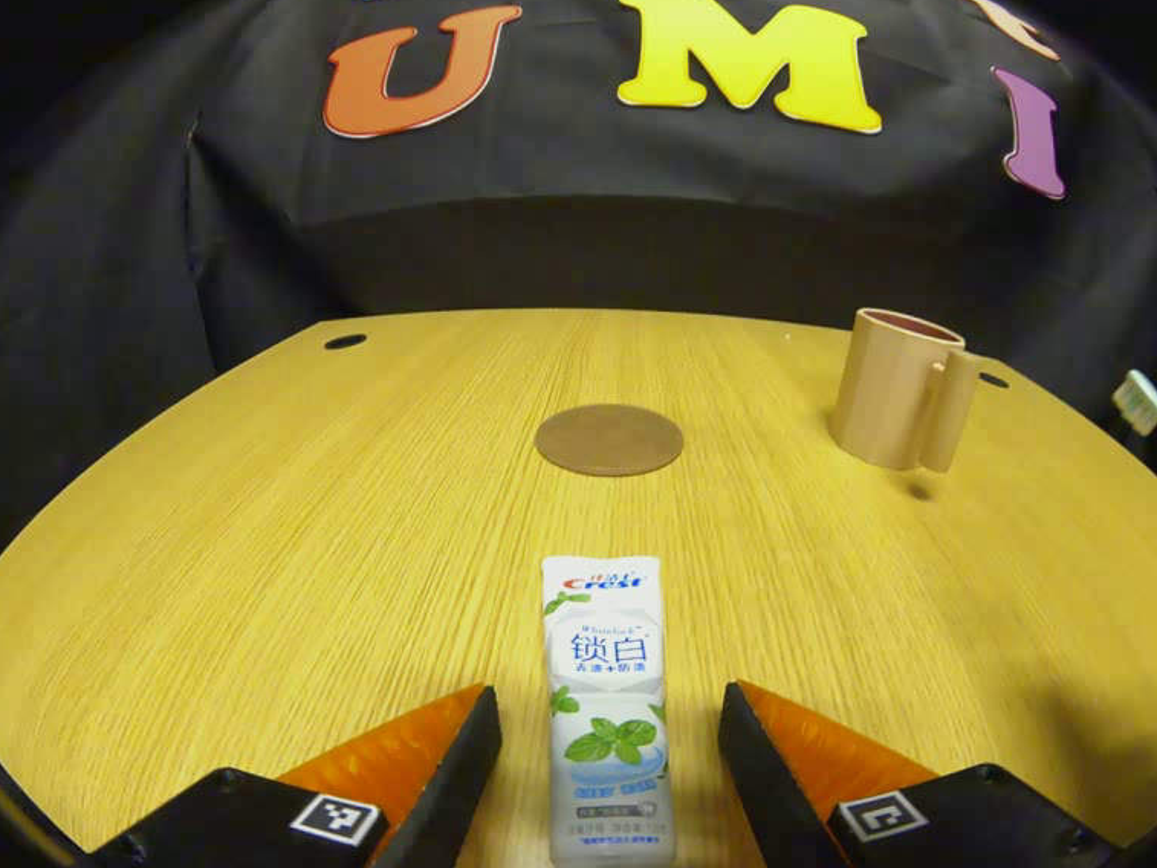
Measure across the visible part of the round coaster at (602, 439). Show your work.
Real span ≈ 9.1 cm
Edges: (535, 440), (682, 440)
Apparent span = 682 - 535 = 147 px
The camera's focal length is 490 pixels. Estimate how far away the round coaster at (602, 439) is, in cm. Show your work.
Depth = focal length · real span / apparent span = 490 · 9.1 / 147 = 30.3 cm
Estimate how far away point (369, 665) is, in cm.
15.5
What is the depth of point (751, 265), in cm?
53.7
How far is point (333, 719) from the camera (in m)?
0.13
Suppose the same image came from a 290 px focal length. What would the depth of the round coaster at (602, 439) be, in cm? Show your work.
Depth = focal length · real span / apparent span = 290 · 9.1 / 147 = 18.0 cm
